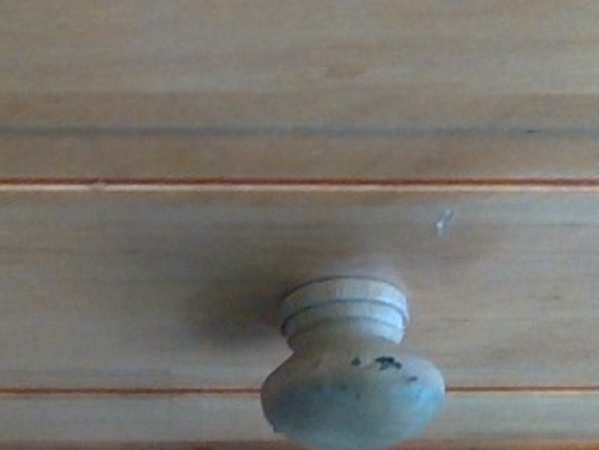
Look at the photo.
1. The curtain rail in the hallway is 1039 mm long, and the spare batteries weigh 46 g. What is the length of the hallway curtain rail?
1039 mm
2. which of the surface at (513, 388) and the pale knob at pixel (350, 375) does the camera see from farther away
It's the surface at (513, 388).
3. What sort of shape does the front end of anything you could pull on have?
It is rounded, like a slightly flattened ball.
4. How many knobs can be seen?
One
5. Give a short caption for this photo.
A close view of a worn, pale knob on a light wooden surface with horizontal grooves.
